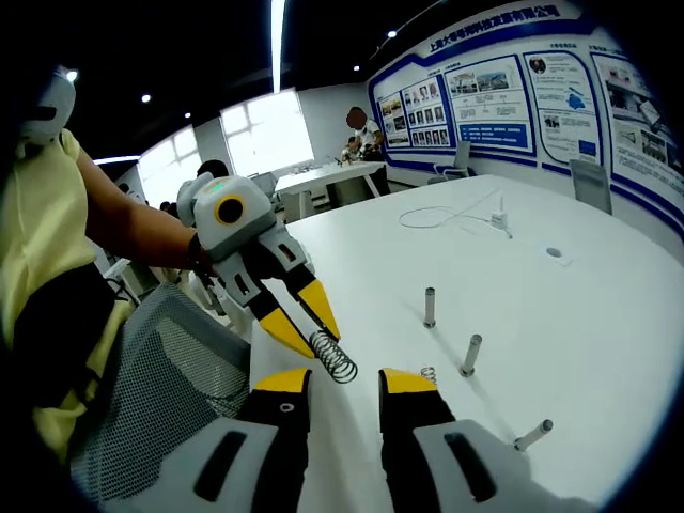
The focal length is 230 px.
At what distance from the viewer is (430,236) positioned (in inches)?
19.43

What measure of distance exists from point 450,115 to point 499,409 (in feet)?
10.136

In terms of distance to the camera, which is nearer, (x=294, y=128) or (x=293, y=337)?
(x=293, y=337)

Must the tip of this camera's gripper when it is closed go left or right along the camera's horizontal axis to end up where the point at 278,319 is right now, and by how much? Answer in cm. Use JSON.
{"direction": "left", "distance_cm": 5.4}

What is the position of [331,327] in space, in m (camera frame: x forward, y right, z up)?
(0.157, -0.010, -0.045)

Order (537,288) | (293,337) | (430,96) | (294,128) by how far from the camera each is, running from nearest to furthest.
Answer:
(293,337) → (537,288) → (430,96) → (294,128)

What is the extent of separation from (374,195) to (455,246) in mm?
1914

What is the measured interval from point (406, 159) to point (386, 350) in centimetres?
413.4

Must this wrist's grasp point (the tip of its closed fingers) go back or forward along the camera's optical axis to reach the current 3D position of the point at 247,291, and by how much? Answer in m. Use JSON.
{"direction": "forward", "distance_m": 0.052}

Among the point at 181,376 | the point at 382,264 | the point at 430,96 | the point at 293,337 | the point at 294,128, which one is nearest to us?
the point at 293,337

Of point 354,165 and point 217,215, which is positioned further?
point 354,165

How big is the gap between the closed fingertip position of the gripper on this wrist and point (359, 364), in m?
0.139

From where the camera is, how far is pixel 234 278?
182 mm

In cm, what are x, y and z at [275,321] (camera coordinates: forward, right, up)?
(15.8, -5.3, -4.2)

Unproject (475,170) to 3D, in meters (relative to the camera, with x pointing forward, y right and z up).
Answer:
(2.254, 1.569, 1.151)

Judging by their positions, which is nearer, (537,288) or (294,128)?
(537,288)

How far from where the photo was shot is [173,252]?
246 millimetres

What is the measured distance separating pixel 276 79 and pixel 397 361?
413.0cm

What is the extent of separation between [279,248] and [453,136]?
3043 mm

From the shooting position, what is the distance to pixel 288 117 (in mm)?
3701

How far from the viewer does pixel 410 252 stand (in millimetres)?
454

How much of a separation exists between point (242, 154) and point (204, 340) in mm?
4627

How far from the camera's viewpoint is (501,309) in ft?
0.854

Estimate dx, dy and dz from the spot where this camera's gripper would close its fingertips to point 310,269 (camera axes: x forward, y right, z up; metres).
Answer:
(0.064, -0.034, 0.058)

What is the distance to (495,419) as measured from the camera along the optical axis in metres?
0.142

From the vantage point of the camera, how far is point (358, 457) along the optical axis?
5.93 inches

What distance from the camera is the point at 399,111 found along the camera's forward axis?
3.169 meters
